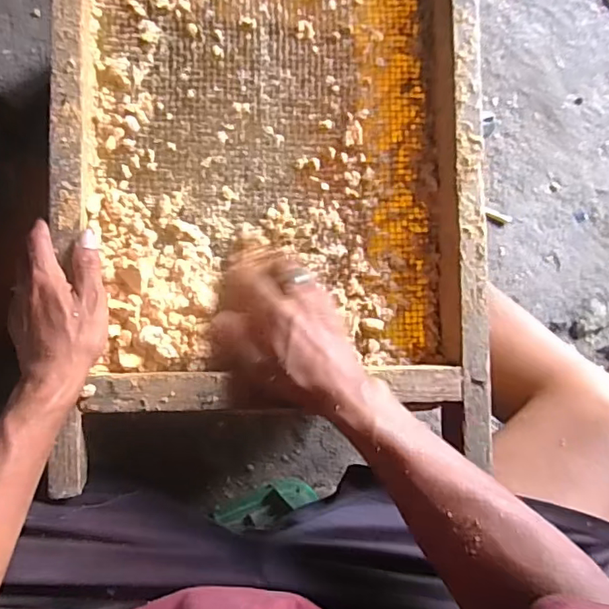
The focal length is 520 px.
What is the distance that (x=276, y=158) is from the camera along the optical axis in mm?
560

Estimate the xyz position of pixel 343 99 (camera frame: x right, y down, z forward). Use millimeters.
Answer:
(34, -219, 581)

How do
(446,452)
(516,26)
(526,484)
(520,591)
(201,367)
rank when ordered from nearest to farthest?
(520,591) → (446,452) → (201,367) → (526,484) → (516,26)

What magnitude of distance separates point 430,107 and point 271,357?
33.3 cm

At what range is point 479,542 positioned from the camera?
1.275 feet

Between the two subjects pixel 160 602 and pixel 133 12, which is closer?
pixel 160 602

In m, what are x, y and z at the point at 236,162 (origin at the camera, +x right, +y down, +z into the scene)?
(-0.078, -0.149, 0.548)

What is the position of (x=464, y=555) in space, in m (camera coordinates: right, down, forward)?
(0.109, 0.180, 0.393)

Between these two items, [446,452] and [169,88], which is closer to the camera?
[446,452]

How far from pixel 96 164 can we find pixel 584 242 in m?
0.873

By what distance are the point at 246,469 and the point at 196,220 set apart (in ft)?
1.556

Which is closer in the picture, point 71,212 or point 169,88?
point 71,212

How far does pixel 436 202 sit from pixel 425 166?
4.4 cm

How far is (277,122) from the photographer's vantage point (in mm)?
562

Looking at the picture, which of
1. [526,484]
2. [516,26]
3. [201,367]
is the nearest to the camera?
[201,367]

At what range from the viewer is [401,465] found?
16.29 inches

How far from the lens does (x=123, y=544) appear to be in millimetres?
426

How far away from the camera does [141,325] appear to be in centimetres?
48.1

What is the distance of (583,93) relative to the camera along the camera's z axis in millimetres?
1087

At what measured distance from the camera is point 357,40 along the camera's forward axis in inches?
23.18

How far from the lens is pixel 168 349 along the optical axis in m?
0.477

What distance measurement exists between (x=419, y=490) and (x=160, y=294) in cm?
28.5

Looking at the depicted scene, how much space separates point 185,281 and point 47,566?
27.6 cm
